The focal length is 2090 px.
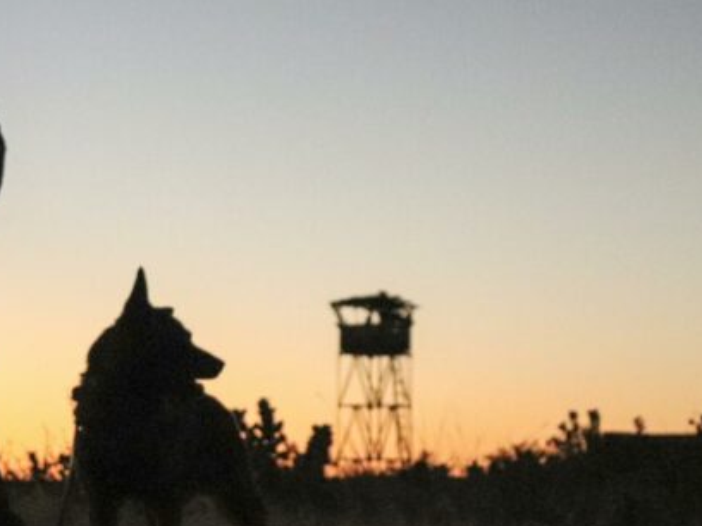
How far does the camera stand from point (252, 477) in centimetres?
961

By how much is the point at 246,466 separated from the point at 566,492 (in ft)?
30.7

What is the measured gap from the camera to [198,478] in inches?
361

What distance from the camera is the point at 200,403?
30.3 feet

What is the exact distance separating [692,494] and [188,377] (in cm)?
991

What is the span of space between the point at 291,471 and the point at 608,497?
2.68 m

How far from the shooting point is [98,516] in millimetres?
9042

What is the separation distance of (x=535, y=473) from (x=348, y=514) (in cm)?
372

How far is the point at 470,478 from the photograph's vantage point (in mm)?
20262

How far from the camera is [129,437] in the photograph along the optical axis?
29.3 ft

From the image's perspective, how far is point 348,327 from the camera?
51.2 meters

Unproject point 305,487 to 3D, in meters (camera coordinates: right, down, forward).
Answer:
(-0.39, 1.91, 17.89)

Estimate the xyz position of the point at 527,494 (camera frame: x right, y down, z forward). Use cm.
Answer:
(151, 200, 1833)

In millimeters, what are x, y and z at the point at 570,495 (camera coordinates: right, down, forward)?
(1874, 2004, 18292)

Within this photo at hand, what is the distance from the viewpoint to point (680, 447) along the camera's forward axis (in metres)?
18.9

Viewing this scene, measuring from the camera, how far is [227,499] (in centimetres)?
946
